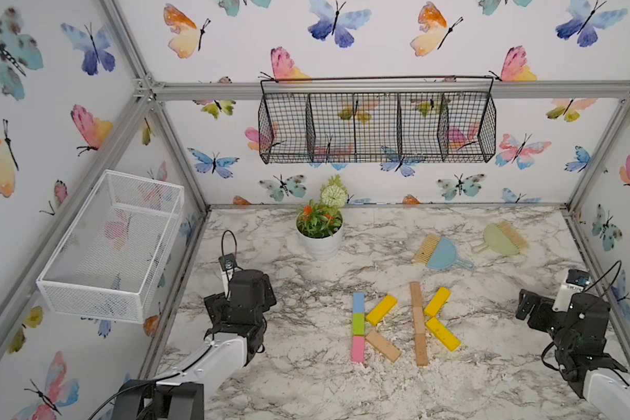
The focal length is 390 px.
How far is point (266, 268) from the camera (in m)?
1.090
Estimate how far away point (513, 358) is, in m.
0.923
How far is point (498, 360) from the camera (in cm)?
91.5
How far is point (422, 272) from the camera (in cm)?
107.8
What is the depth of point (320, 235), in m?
0.967
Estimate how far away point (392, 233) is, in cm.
117.0
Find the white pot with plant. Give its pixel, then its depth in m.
(319, 223), 0.975 m
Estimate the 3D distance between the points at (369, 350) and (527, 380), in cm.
36.8
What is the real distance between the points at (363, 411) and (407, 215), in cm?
60.1
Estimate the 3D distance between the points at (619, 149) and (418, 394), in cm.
84.7
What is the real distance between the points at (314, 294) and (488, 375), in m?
0.472
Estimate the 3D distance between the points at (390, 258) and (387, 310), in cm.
17.3
